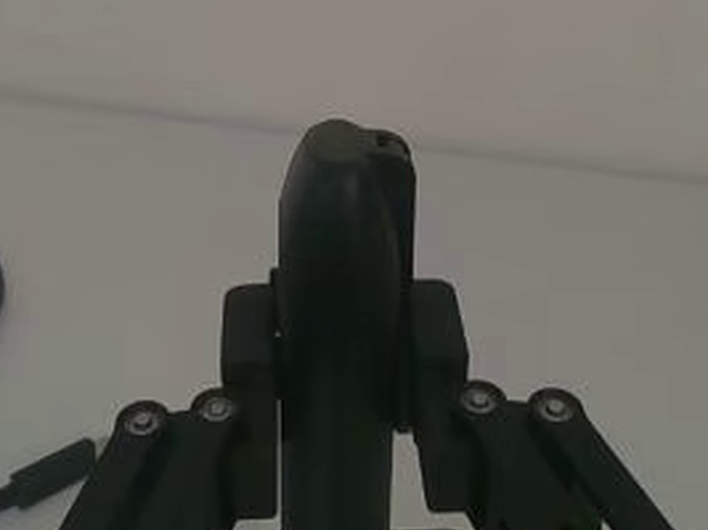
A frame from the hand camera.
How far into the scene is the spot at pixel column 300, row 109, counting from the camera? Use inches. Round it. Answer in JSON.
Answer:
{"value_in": 22}
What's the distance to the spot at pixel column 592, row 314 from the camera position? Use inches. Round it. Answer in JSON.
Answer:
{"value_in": 16}
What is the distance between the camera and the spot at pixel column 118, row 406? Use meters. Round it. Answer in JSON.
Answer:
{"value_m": 0.35}
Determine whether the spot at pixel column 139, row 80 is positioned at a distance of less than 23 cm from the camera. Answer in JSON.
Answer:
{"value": false}
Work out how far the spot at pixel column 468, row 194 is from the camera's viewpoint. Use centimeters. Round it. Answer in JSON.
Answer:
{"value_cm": 46}
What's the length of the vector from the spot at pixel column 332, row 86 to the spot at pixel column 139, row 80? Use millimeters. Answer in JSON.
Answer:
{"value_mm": 109}
